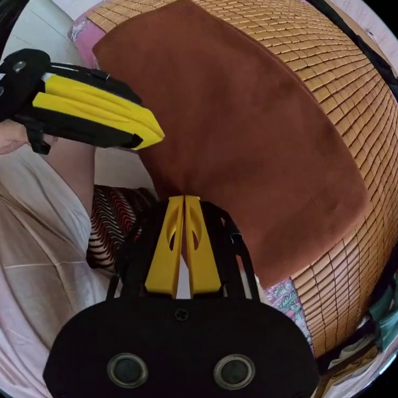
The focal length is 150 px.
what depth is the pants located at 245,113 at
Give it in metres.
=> 0.16 metres
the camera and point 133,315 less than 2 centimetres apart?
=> no
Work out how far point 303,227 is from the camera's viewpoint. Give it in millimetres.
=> 165 millimetres
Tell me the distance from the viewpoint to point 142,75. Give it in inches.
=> 7 inches
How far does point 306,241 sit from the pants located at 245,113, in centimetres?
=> 18 centimetres
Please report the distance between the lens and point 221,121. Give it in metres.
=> 0.17 metres
